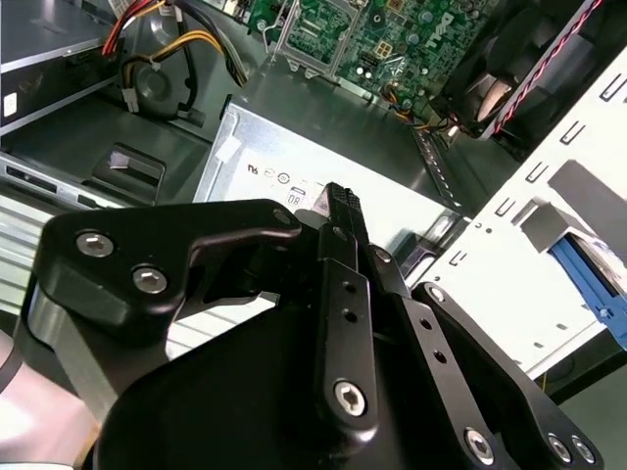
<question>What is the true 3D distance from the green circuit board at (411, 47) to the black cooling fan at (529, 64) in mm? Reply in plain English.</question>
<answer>~123 mm</answer>
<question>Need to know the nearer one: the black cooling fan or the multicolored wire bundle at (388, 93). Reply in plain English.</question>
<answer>The nearer one is the black cooling fan.</answer>
